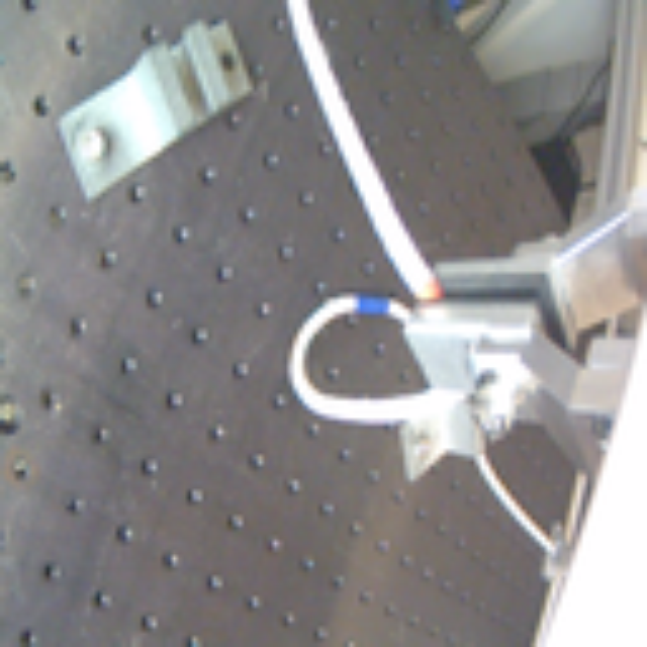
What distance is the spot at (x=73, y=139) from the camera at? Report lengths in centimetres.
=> I'd say 19.7 cm.
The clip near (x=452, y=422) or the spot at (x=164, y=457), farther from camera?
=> The clip near (x=452, y=422) is more distant.
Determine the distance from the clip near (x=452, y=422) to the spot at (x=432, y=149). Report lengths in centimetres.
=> It comes to 13.1 cm.
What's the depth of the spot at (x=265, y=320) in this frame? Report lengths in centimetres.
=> Maybe 25.8 cm.
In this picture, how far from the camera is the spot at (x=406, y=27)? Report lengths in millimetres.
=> About 314 mm from the camera.
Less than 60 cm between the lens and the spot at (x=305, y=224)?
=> yes
